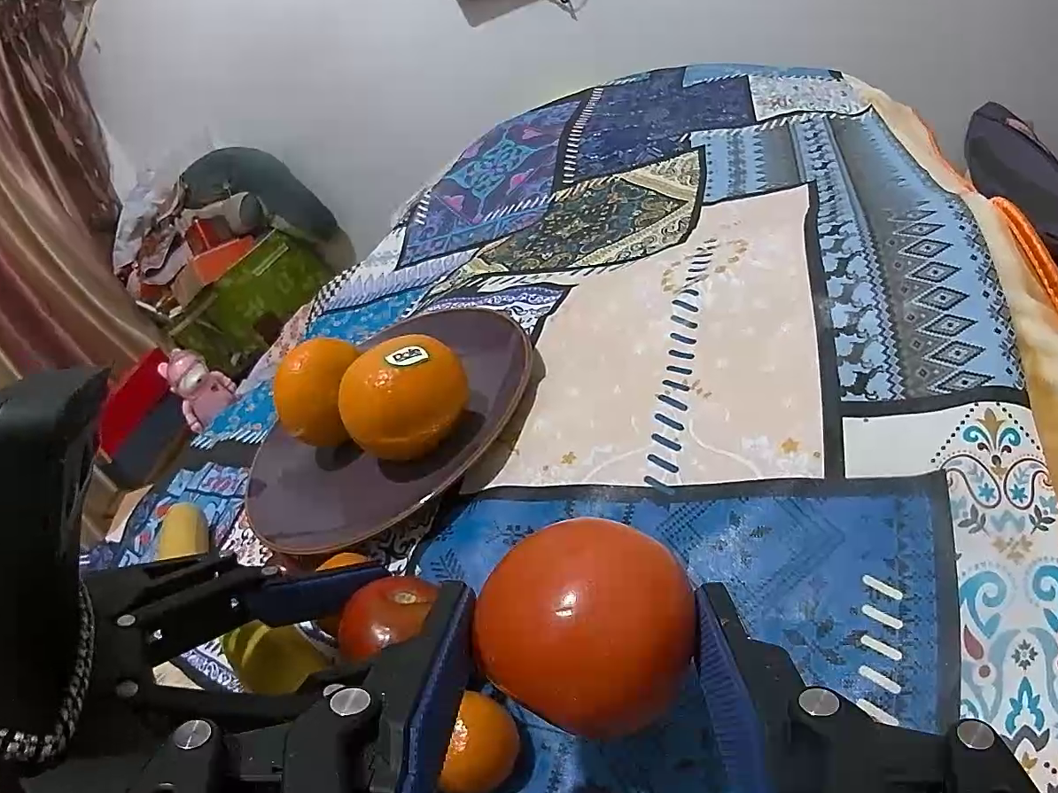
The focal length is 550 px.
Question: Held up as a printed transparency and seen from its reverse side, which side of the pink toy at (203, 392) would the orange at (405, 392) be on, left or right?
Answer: left

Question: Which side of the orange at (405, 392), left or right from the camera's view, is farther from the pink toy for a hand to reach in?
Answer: right

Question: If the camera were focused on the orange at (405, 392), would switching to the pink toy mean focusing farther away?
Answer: yes

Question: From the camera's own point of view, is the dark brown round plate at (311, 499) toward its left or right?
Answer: left

